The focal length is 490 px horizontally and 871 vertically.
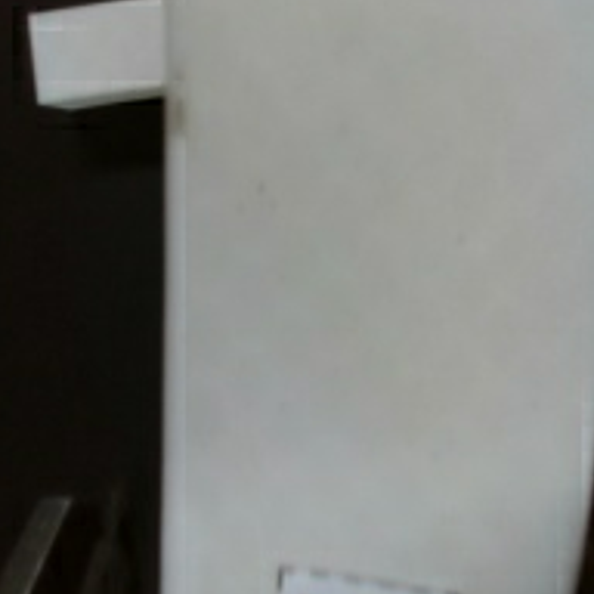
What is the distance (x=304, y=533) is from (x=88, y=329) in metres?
0.22

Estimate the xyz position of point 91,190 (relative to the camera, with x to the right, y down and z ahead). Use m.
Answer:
(-0.102, -0.030, 0.245)

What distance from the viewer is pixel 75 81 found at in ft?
0.69

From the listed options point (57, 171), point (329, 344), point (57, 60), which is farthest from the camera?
point (57, 171)

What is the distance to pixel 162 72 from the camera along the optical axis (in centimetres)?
21.0

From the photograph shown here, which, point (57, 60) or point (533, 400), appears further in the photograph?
point (57, 60)

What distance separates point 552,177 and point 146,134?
0.21 m

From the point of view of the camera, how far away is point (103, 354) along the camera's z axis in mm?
254

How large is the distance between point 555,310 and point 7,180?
0.25 m

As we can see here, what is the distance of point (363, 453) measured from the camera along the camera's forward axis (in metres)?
0.06

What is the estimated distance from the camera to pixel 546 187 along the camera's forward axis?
0.07 m

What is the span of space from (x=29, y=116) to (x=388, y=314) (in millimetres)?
236

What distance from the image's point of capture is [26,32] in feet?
0.78

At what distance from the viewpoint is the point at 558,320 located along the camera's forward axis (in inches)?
2.84

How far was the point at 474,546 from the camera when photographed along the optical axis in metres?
0.08

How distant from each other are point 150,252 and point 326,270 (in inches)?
8.01

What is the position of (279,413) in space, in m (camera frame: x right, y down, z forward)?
(-0.002, 0.008, 0.063)

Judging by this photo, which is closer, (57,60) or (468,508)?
(468,508)

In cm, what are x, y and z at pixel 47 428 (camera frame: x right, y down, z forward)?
(-12.8, 3.8, 25.8)

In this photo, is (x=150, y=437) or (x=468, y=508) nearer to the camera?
(x=468, y=508)

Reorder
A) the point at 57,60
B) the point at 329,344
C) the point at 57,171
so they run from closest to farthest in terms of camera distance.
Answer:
the point at 329,344, the point at 57,60, the point at 57,171

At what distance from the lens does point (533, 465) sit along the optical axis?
75mm
